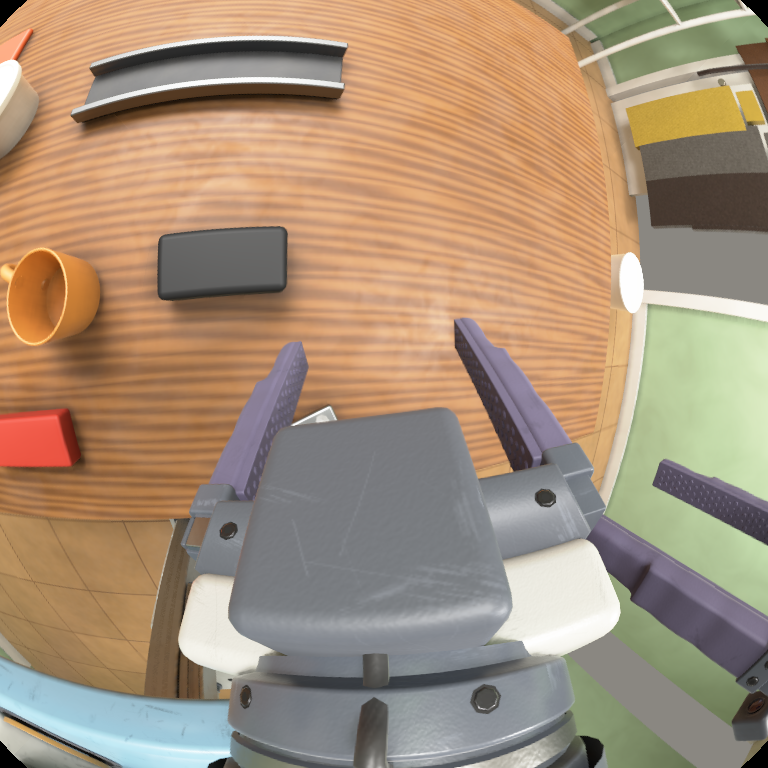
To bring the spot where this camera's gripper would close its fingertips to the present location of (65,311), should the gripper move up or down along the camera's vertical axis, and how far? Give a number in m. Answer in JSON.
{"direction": "up", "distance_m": 0.028}

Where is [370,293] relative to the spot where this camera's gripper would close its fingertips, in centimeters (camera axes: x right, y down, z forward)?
(-0.9, -5.8, 10.3)

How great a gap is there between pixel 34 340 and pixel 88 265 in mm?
76

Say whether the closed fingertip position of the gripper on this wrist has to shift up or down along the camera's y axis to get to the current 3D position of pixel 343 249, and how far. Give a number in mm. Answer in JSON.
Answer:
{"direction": "up", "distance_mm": 93}

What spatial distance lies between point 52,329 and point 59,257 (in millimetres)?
80

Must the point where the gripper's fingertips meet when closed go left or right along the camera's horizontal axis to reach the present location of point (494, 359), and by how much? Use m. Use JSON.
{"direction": "right", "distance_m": 0.047}

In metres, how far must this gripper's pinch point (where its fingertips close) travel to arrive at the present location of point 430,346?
0.146

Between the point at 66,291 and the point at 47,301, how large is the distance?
3.31 inches

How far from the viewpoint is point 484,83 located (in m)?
0.251

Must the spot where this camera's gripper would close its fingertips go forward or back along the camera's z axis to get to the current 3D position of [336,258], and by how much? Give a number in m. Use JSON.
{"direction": "forward", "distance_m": 0.085}

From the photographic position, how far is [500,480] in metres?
0.061

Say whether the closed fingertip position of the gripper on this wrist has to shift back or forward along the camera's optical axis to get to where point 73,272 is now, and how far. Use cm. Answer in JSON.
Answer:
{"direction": "back", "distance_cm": 3.1}

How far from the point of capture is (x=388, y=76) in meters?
0.217

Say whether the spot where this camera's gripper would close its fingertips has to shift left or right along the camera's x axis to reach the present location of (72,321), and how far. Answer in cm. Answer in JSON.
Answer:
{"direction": "left", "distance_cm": 22.5}

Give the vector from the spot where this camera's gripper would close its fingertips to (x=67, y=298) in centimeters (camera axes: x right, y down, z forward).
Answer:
(-21.1, -3.6, -3.6)

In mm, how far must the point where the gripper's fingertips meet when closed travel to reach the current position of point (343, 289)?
116

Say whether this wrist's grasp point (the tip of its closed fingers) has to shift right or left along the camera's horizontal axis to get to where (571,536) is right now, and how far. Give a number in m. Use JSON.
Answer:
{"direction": "right", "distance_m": 0.038}

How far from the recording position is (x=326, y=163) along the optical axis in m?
0.227

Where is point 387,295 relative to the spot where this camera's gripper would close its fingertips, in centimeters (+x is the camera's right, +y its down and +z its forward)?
(0.6, -5.8, 10.9)

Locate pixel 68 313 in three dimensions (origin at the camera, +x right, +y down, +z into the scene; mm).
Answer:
(-220, -49, 137)
